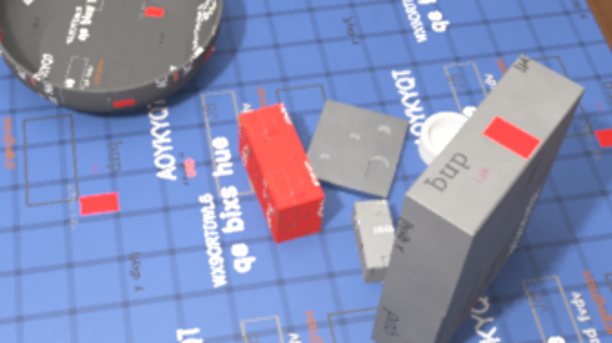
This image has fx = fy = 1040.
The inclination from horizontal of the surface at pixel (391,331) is 90°.
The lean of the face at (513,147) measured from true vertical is 90°.
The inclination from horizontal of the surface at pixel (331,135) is 0°.
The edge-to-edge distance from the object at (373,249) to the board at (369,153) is 1.0 centimeters.
